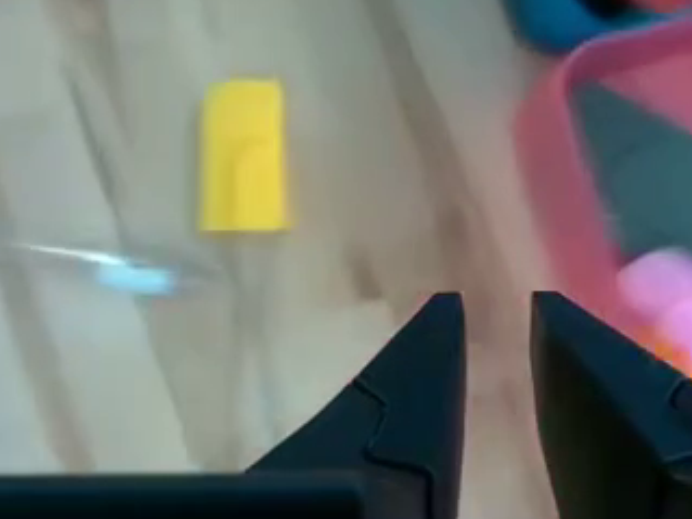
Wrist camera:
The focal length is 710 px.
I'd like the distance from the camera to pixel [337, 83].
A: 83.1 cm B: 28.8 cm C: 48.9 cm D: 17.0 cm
B
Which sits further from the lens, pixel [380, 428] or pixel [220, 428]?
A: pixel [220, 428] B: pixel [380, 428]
A
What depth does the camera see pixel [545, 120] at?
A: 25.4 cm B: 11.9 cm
A
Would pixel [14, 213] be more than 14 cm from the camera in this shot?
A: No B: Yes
B
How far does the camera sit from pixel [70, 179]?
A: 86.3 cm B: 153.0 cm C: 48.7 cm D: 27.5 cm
D
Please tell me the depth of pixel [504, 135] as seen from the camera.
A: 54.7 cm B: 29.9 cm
B
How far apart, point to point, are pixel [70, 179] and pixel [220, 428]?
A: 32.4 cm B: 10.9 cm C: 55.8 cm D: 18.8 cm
B
